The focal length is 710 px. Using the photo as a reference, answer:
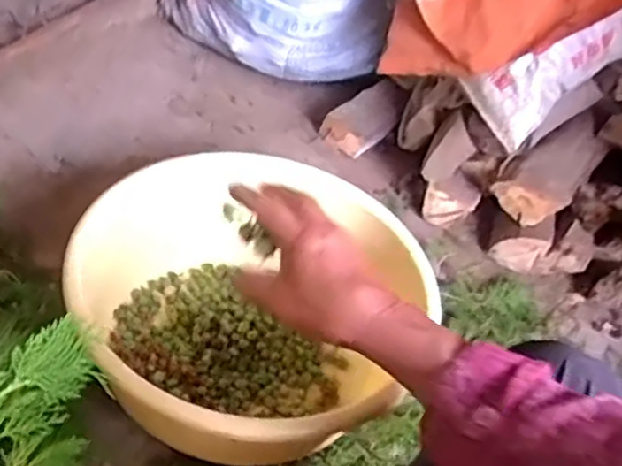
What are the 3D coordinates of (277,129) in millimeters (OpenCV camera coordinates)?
(-73, -192, 1374)

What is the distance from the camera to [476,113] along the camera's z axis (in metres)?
1.175

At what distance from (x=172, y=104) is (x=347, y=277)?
1001 mm

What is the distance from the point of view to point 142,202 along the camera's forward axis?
3.322ft

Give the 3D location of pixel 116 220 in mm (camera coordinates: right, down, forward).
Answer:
(-289, -18, 1016)

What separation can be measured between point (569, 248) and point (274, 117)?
556mm

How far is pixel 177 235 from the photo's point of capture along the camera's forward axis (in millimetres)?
1051

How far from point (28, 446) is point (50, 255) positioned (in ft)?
2.460

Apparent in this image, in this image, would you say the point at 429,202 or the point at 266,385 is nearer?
the point at 266,385

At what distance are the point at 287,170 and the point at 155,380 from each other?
1.132 feet

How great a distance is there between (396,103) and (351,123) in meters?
0.096

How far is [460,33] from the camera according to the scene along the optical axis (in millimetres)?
1094

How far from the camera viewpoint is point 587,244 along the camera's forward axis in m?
1.188

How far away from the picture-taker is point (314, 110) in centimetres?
143.6

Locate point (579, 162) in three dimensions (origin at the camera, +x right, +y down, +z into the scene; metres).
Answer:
(0.393, -0.102, 1.213)

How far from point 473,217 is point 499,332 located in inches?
9.06

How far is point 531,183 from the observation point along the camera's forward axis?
1.181 metres

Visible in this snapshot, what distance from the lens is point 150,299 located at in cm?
101.3

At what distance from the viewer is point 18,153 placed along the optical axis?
117.7 centimetres
